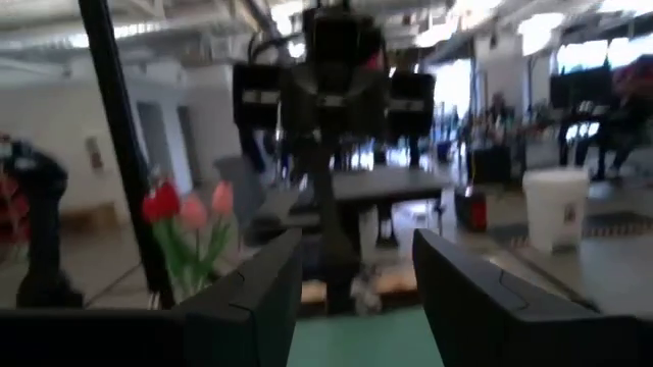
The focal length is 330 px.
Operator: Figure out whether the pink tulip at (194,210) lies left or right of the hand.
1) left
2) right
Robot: 1)
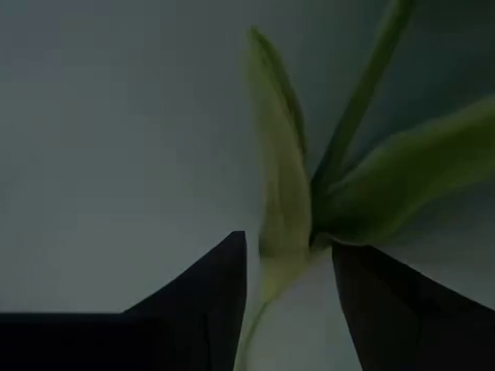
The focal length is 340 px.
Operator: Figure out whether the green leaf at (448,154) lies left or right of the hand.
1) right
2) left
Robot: 1)
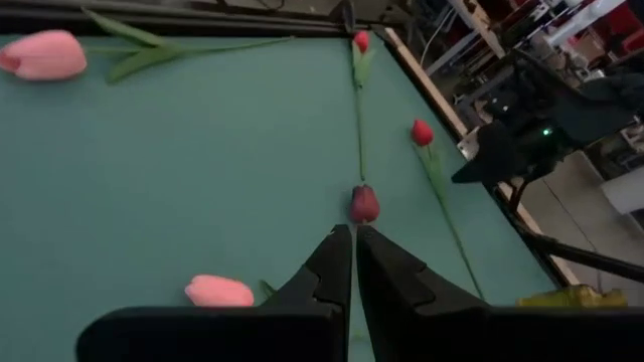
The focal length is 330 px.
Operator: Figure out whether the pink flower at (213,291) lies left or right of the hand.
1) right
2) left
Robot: 2)
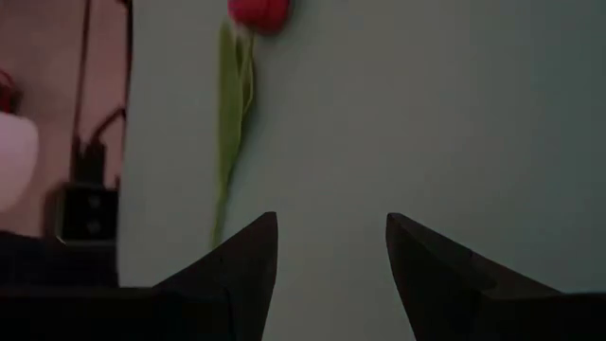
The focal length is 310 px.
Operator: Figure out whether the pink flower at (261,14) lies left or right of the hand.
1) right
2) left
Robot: 2)
